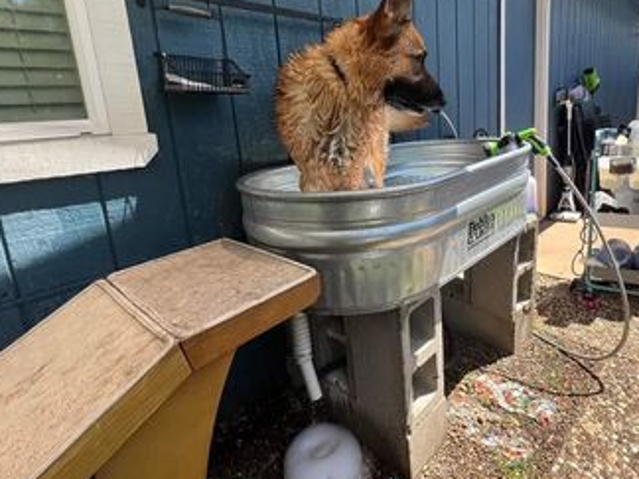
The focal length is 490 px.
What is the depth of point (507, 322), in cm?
239.6
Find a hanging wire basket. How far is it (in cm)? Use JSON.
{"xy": [202, 75], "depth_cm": 171.3}
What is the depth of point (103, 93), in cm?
154.7
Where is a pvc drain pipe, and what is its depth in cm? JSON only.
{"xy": [304, 353], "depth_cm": 163.7}
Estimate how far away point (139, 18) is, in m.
1.608
